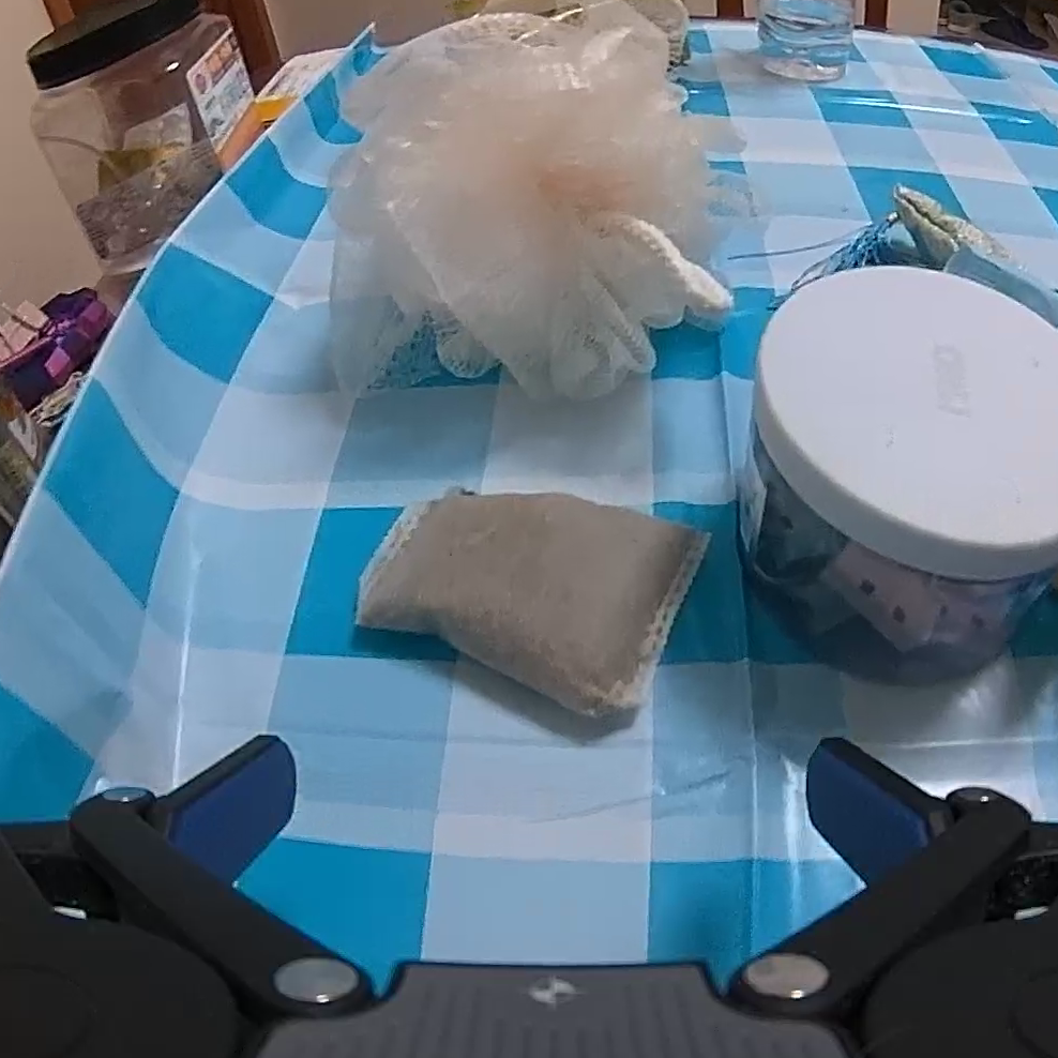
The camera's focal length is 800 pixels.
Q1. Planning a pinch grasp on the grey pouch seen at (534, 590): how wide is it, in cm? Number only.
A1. 5.4

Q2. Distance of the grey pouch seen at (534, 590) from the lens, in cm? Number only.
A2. 21.9

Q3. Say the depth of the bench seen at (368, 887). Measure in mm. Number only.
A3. 193

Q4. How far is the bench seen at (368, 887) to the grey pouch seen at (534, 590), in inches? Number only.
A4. 3.6

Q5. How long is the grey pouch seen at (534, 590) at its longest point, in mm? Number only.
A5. 89

